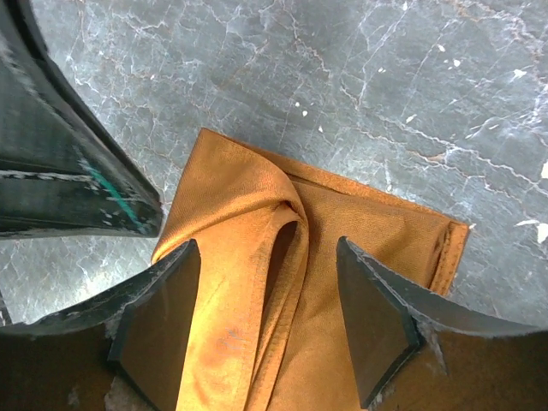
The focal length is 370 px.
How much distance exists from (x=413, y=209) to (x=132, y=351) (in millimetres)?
141

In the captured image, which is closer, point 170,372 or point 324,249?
point 170,372

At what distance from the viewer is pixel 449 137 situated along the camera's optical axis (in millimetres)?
173

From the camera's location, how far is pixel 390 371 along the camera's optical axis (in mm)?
84

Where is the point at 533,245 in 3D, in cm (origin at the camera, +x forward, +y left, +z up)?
(15.5, -10.9, -1.7)

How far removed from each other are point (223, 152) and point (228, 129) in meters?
0.027

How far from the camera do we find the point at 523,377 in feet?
0.147

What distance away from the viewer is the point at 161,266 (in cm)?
11.2

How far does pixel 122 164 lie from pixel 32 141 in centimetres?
3.2

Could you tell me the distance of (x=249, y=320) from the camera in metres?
0.186

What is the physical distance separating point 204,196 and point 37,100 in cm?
9.4

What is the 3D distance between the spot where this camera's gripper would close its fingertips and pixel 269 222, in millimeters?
34

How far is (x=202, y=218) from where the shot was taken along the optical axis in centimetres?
19.3

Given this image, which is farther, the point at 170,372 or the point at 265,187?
the point at 265,187

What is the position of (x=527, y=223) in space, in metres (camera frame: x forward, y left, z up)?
(0.156, -0.107, -0.008)

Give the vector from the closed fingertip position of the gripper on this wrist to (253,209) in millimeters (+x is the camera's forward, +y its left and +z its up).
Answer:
(37, 7, 15)

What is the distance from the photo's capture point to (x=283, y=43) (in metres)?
0.215

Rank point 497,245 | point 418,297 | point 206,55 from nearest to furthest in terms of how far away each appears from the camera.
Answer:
point 418,297
point 497,245
point 206,55

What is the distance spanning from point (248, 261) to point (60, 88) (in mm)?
109

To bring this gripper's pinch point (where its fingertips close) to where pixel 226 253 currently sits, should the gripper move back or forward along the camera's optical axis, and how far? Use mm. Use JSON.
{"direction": "forward", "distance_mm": 43}

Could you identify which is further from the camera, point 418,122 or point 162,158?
point 162,158

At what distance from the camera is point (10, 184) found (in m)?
0.129

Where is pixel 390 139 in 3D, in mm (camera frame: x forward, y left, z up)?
(184, -58, 33)

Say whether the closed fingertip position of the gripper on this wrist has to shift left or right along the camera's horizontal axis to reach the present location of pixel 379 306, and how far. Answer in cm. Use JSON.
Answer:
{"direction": "right", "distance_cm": 2.9}

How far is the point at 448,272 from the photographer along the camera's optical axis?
167mm

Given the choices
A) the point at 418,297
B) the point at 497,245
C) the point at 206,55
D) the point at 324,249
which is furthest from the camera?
the point at 206,55

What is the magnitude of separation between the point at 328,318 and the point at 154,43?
21.8cm
